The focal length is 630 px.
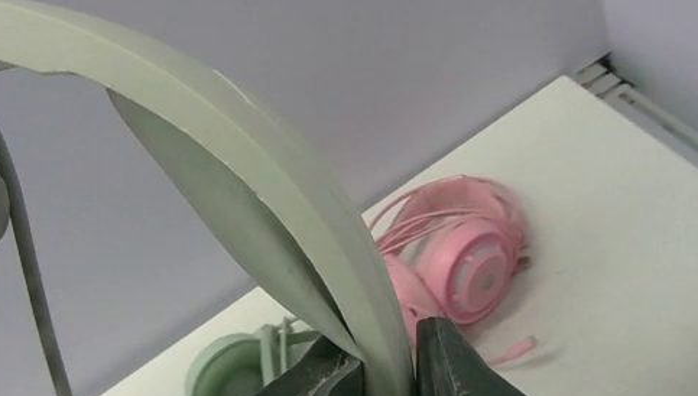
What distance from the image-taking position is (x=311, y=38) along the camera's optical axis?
659 mm

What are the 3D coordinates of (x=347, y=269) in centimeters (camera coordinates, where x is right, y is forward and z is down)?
(0.0, 10.6, 1.2)

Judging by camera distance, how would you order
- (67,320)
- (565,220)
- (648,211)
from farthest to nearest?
(67,320) > (565,220) > (648,211)

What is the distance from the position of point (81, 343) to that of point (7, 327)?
0.271ft

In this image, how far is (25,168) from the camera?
2.081 feet

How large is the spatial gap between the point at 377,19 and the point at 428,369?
0.605 metres

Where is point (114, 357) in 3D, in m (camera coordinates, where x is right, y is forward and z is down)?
(-0.295, 0.806, 0.203)

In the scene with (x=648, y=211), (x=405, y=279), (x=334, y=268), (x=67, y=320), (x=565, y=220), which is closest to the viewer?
(x=334, y=268)

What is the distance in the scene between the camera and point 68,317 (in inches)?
29.44

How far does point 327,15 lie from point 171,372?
46.5 centimetres

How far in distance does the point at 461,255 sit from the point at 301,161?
1.538 ft

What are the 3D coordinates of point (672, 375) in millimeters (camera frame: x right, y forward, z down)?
(273, 496, 149)

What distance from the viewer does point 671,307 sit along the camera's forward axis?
534 millimetres

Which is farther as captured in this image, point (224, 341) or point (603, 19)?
point (603, 19)

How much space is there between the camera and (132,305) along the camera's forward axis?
0.771 meters

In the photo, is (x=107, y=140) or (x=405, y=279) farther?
(x=107, y=140)

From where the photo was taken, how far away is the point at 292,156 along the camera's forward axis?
0.354 feet

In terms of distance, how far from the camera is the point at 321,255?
10.6 centimetres

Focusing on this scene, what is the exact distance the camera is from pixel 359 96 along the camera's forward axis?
71.5cm

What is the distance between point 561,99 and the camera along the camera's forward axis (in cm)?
76.8

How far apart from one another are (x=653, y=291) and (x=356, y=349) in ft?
1.728

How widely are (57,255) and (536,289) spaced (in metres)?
0.509

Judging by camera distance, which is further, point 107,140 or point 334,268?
point 107,140
